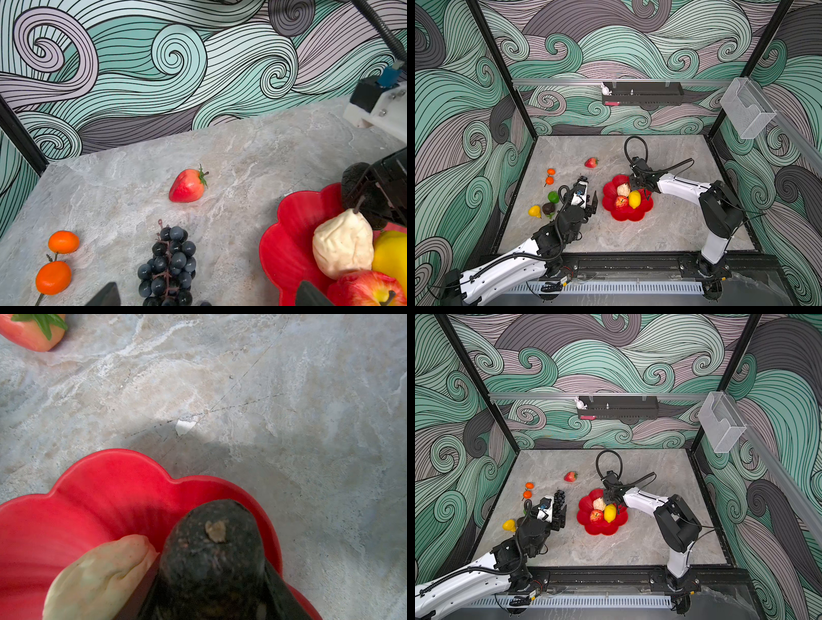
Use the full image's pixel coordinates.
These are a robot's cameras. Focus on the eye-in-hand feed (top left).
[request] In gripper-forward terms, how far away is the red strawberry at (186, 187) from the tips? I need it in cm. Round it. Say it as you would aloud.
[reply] Twenty-seven centimetres
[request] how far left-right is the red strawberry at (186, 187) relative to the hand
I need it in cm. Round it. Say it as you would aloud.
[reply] Four centimetres left
